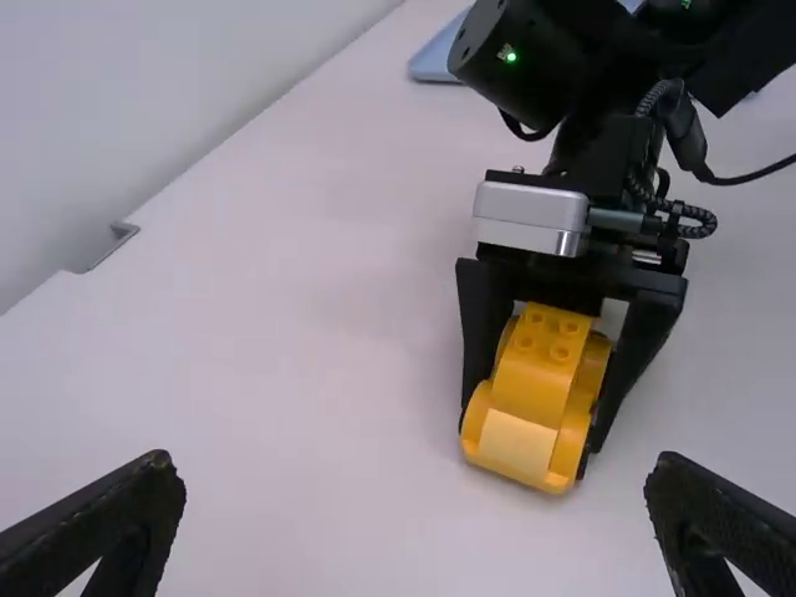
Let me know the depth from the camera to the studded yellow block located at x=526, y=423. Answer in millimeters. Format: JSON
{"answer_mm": 215}

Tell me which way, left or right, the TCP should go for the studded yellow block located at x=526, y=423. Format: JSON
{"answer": "right"}

